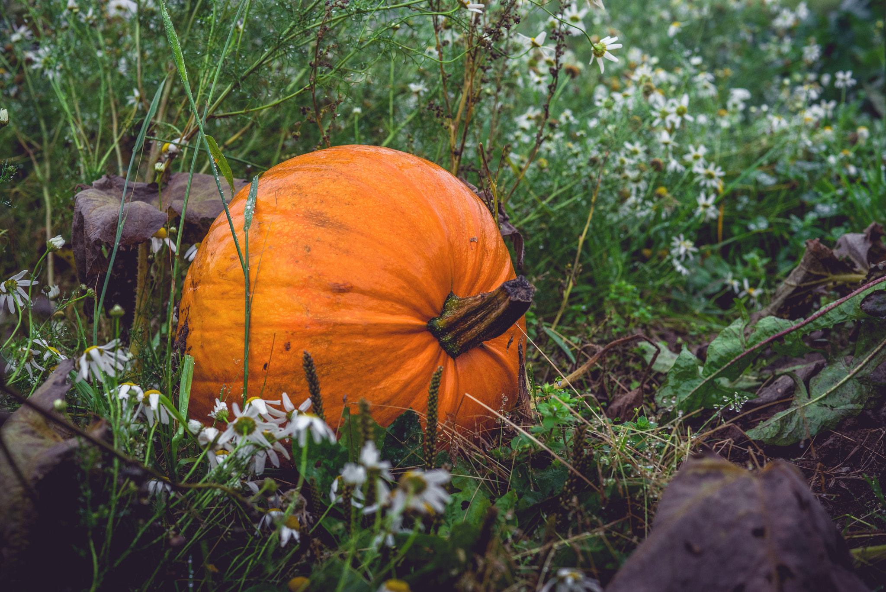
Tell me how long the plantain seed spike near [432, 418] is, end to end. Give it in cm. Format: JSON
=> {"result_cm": 6.3}
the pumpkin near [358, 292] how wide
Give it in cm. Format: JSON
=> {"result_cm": 27.3}
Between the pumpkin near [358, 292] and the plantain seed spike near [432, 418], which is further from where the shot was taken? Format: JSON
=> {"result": "pumpkin"}
